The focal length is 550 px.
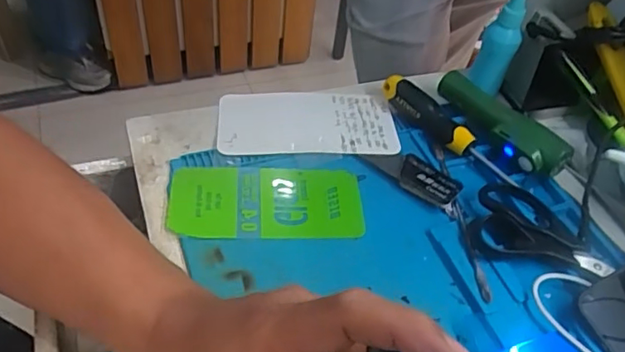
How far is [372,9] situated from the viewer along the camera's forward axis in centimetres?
69.7

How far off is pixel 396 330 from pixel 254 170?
0.276 m

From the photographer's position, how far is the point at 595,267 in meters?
0.413

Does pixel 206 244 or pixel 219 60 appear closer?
pixel 206 244

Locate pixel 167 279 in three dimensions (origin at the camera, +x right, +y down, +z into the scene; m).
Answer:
(-0.084, 0.060, 0.316)

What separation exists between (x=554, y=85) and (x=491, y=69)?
6.0 cm

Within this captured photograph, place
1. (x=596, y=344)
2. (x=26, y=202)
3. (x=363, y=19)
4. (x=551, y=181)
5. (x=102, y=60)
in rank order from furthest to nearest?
(x=102, y=60), (x=363, y=19), (x=551, y=181), (x=596, y=344), (x=26, y=202)

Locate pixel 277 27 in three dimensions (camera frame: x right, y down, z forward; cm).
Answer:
(-11.1, -46.5, 171.6)

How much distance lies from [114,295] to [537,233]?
30.9cm

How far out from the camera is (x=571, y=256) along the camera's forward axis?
1.359ft

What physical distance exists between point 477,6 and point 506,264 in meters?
0.532

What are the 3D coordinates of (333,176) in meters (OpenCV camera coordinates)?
(0.018, 0.000, 0.466)

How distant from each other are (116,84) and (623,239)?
1513 mm

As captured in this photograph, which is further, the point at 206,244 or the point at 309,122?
the point at 309,122

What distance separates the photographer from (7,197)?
329 millimetres

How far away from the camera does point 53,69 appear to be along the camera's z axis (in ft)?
5.793

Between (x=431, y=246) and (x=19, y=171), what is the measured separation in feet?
0.960

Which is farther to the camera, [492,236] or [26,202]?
[492,236]

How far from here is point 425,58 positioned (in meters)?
0.721

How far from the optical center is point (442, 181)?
0.461 m

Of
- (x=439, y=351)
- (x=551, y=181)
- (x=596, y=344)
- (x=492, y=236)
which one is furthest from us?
(x=551, y=181)

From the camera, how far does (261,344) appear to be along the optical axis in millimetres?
232

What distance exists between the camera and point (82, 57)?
1.681 meters
